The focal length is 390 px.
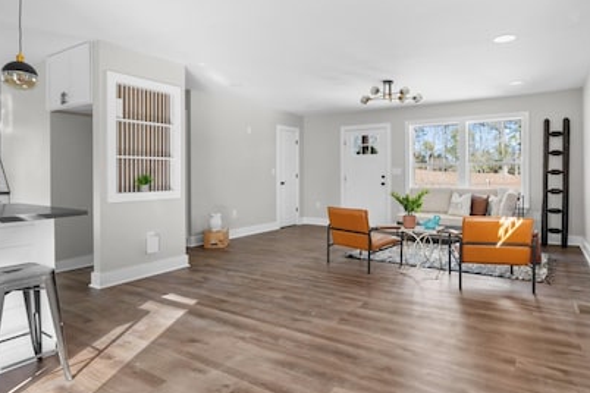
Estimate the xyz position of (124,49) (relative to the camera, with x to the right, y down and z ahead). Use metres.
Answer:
(-1.82, -1.59, 4.12)

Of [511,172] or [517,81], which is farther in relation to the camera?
[511,172]

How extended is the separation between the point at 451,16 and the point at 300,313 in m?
2.84

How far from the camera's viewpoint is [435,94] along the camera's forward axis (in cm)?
628

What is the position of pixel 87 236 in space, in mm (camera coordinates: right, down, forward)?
(-2654, 500, 5098)

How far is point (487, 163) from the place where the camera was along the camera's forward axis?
6.75m

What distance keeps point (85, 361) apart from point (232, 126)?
4.99 meters

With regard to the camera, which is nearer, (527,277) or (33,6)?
(33,6)

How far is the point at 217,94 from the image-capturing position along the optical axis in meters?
6.62

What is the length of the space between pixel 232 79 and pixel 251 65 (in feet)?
2.80

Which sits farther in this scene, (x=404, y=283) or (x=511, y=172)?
(x=511, y=172)

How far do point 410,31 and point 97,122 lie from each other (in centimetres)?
324

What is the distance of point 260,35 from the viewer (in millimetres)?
3744

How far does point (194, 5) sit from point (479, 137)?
5.65m

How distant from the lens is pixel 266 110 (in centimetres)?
773

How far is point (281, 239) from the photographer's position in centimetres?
688

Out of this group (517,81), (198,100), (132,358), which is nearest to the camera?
(132,358)

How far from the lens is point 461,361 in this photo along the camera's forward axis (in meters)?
2.41

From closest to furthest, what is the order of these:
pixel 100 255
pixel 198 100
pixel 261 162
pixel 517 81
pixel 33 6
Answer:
pixel 33 6 → pixel 100 255 → pixel 517 81 → pixel 198 100 → pixel 261 162

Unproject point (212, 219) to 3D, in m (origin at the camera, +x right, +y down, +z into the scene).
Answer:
(-1.31, 0.34, 6.26)

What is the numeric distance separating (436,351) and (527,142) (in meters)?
5.23

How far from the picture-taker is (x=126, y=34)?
12.2 feet

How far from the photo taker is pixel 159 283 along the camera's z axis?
13.9 ft
